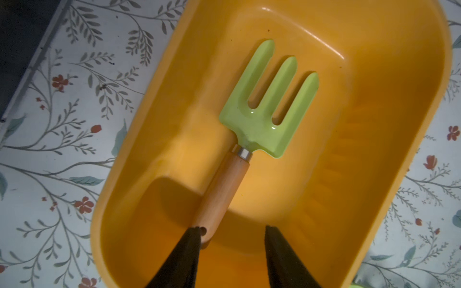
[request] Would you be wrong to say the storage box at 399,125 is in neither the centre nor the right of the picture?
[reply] Yes
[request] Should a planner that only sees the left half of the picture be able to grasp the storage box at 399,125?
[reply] No
